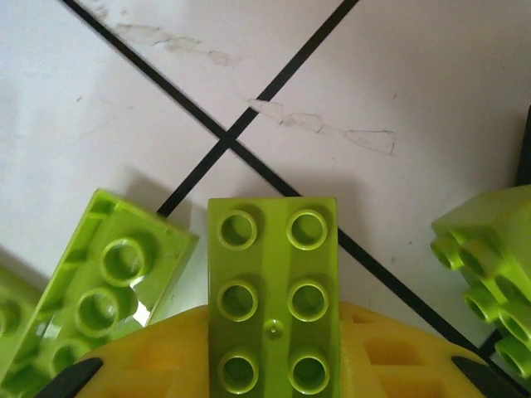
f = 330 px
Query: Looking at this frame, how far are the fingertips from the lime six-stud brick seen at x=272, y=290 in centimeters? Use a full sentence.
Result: The straight-line distance between the gripper tips and the lime six-stud brick seen at x=272, y=290 is 1.5 centimeters.
